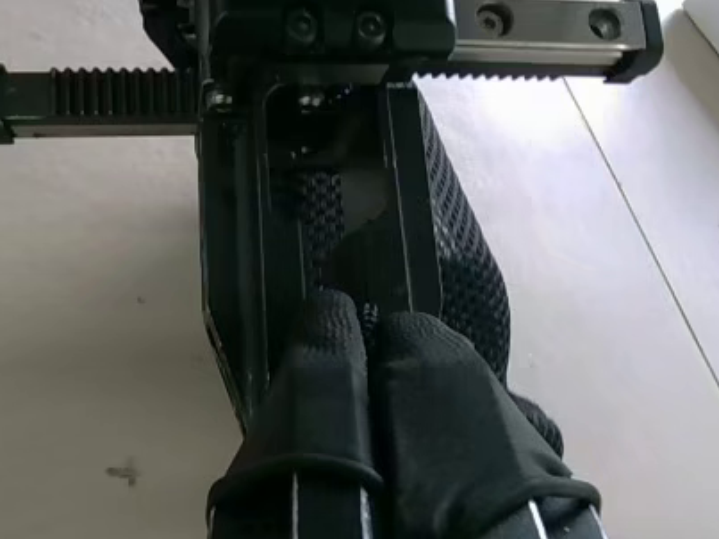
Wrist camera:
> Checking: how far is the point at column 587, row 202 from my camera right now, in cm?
29.5 centimeters
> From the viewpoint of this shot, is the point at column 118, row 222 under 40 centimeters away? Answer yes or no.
Yes
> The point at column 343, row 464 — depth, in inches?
2.4 inches
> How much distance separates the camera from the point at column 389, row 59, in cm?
11.7 centimeters
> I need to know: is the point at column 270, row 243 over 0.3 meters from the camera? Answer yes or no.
No
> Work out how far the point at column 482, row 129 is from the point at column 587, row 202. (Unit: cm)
5.2 centimeters
